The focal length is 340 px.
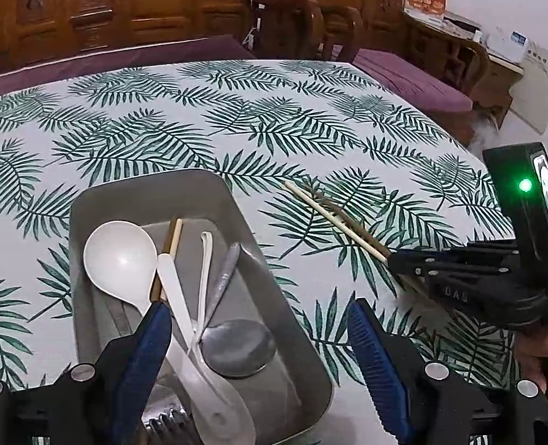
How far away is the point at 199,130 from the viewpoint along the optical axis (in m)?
0.41

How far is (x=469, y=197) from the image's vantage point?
1.327ft

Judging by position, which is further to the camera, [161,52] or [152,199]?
[161,52]

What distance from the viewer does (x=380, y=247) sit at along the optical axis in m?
0.30

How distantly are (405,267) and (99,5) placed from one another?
126.7 cm

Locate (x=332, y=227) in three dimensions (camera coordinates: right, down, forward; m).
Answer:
(0.056, 0.005, 0.320)

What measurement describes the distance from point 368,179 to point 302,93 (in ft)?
0.80

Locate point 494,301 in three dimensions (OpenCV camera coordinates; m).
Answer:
(0.130, 0.046, 0.162)

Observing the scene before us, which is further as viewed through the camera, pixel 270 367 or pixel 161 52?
pixel 161 52

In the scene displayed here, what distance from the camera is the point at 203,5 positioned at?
105.4 centimetres

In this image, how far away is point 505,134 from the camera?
4.992 feet

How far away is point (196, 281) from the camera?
0.821 ft

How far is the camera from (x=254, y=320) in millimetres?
235

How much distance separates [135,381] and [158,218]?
0.22 metres

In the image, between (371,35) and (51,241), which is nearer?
(51,241)

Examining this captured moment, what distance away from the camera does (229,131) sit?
42.1cm

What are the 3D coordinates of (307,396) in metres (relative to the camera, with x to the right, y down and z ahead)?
(0.022, 0.108, 0.188)

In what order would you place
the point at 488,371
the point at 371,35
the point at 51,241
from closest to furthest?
the point at 488,371
the point at 51,241
the point at 371,35

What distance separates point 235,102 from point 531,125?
1.72 meters

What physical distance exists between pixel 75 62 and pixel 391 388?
1193 mm

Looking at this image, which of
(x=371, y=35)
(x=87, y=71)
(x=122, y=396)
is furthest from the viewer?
(x=371, y=35)

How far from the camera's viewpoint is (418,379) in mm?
77

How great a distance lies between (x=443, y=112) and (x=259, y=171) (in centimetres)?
97.5
